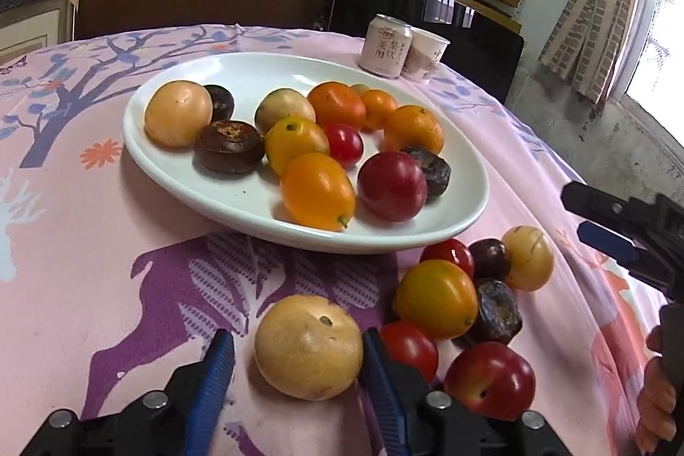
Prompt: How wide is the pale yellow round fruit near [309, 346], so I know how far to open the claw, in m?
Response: Somewhere near 0.038 m.

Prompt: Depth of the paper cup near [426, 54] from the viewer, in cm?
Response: Roughly 40.0 cm.

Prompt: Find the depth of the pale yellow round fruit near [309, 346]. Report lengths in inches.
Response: Depth: 4.1 in.

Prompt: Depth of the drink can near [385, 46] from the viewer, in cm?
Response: It's roughly 38.0 cm from the lens.

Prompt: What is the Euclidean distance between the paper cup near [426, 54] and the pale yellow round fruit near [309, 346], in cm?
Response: Just about 48.7 cm.

